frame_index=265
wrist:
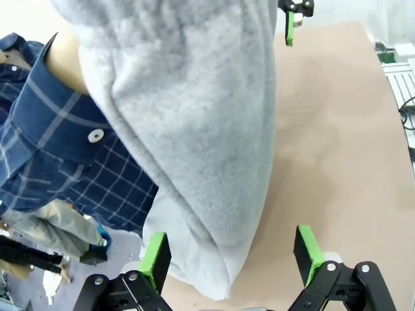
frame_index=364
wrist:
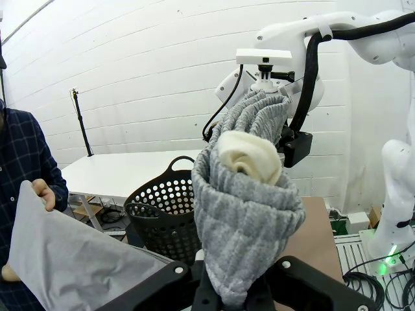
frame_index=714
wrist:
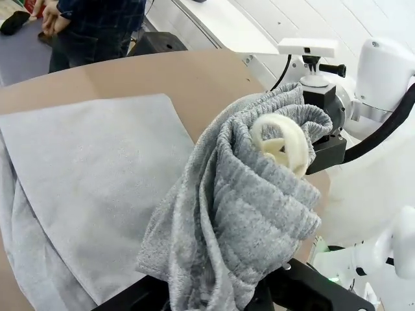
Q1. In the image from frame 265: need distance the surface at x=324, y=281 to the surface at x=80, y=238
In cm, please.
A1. The estimated distance from the surface at x=80, y=238 to the surface at x=324, y=281 is 212.3 cm.

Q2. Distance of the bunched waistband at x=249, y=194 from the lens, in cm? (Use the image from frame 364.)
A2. The bunched waistband at x=249, y=194 has a depth from the camera of 7.3 cm.

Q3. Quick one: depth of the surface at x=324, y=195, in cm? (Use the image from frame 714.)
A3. The range from the camera to the surface at x=324, y=195 is 65.8 cm.

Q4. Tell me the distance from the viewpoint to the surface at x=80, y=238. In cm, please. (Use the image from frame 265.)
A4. Along the camera's viewing axis, the surface at x=80, y=238 is 174.9 cm out.

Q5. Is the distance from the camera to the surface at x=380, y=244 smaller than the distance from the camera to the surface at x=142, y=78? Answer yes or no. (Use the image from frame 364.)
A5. yes

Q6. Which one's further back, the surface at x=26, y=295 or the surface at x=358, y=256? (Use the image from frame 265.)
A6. From the camera's viewpoint, the farther of the surface at x=26, y=295 and the surface at x=358, y=256 is the surface at x=26, y=295.

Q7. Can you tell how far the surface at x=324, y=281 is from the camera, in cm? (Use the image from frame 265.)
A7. The camera is separated from the surface at x=324, y=281 by 7.9 cm.

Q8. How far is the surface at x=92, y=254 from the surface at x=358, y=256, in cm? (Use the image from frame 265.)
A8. Measured in 3D, the distance from the surface at x=92, y=254 to the surface at x=358, y=256 is 204.7 cm.

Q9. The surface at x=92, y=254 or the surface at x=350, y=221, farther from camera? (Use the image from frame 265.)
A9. Of the surface at x=92, y=254 and the surface at x=350, y=221, the camera is farther from the surface at x=92, y=254.

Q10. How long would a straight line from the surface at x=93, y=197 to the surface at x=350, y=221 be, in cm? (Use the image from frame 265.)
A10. The Euclidean distance from the surface at x=93, y=197 to the surface at x=350, y=221 measures 54.8 cm.

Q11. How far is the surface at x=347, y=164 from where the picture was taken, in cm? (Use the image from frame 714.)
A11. Relative to the camera, the surface at x=347, y=164 sits at a depth of 152.2 cm.

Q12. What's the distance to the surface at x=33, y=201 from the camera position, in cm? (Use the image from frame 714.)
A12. Along the camera's viewing axis, the surface at x=33, y=201 is 21.7 cm out.

